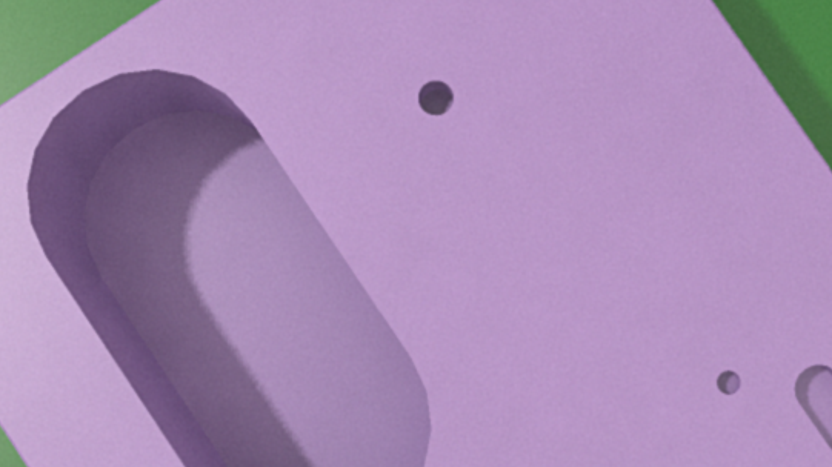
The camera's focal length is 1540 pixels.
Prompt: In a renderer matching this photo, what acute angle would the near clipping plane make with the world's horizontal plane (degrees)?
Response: 8 degrees.

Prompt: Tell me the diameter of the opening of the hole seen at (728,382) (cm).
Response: 0.4 cm.

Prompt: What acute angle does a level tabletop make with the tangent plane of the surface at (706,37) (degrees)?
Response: 0 degrees.

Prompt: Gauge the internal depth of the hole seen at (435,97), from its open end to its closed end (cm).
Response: 0.8 cm.

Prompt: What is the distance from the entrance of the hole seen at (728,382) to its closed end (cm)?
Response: 0.4 cm.

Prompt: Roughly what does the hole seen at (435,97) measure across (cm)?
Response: 0.7 cm.

